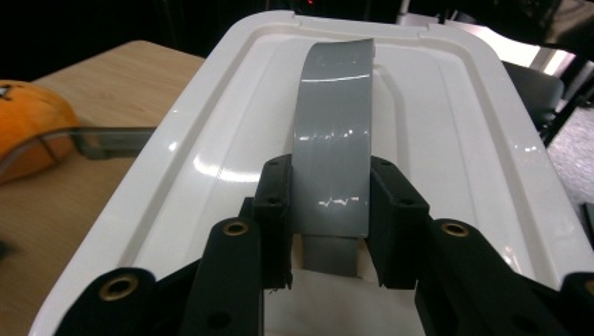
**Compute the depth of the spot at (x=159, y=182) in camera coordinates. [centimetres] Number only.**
10.1

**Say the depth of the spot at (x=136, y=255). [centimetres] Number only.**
9.0

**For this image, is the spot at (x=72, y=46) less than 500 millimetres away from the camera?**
nope

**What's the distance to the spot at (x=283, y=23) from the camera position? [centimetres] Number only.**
19.7

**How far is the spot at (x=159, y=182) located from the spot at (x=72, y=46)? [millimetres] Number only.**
1251

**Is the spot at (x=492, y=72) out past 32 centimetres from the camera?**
nope

